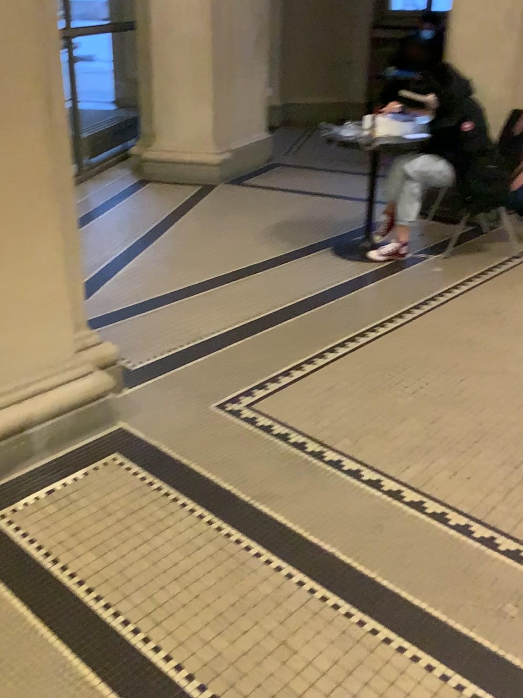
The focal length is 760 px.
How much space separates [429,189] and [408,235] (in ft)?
1.30

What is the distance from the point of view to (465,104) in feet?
13.9

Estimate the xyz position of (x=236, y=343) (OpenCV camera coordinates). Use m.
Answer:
(-0.11, -0.03, 3.45)

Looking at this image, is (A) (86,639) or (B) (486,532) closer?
(A) (86,639)

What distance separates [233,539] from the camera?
2.23 metres

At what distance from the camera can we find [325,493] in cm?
245

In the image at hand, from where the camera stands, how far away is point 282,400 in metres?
2.99

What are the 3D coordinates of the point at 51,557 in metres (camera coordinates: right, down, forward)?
(-0.59, 0.59, 2.14)

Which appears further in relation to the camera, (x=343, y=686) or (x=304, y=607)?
(x=304, y=607)

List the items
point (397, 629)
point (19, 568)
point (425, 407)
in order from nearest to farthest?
point (397, 629)
point (19, 568)
point (425, 407)

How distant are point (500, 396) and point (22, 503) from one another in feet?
6.10

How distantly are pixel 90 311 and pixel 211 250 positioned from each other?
113 centimetres

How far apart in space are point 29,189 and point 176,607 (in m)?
1.32

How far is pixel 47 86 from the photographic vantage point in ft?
7.50

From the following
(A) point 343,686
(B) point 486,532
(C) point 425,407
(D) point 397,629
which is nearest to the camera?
(A) point 343,686

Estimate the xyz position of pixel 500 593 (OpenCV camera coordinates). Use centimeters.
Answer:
(64, 65, 206)

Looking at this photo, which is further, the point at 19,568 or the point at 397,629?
the point at 19,568

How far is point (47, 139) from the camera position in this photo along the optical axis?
2337 mm

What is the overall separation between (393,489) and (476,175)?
2.53m

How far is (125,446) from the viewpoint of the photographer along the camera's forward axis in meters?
2.64

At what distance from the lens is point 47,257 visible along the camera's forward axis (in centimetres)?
247

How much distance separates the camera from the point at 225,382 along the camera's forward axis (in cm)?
311

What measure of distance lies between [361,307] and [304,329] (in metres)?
0.41
